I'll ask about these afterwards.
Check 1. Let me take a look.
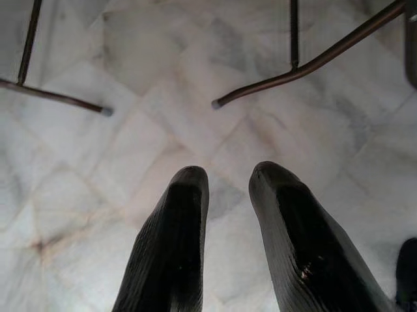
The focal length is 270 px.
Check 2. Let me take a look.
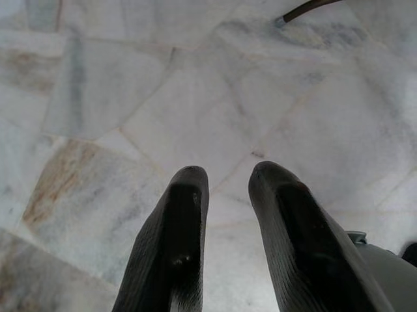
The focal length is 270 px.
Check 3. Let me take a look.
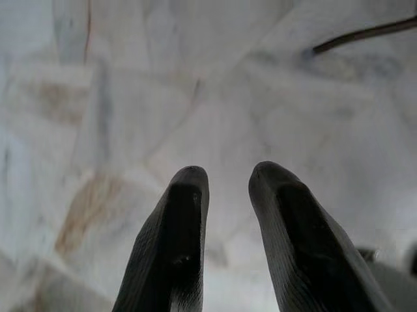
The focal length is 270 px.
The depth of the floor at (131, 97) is 82.2 centimeters.
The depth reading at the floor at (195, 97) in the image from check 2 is 73.8 centimeters.
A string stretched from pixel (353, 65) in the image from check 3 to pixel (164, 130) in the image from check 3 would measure 54.2 centimeters.
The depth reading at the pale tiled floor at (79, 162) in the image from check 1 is 79.9 centimeters.
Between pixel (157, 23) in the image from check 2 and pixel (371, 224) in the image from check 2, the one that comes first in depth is pixel (371, 224) in the image from check 2.
